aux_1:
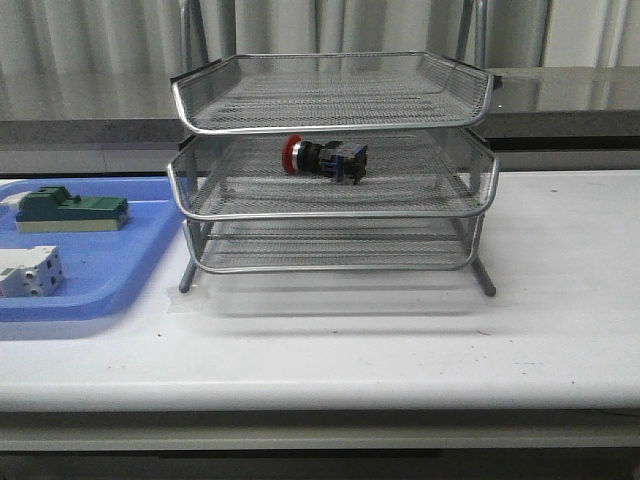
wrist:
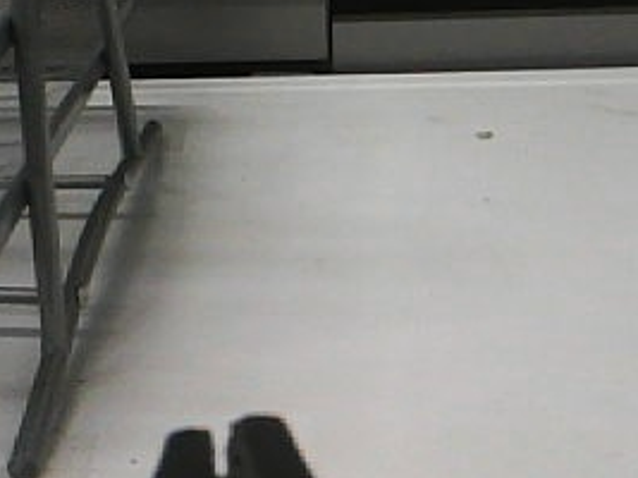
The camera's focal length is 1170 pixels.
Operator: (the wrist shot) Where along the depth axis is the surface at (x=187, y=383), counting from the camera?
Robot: 439 mm
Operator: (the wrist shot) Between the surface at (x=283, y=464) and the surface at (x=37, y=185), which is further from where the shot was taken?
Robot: The surface at (x=37, y=185)
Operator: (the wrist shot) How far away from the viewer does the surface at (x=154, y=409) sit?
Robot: 427 mm
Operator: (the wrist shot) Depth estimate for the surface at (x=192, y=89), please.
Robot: 689 mm
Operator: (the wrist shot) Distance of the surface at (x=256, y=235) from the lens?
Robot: 538 mm
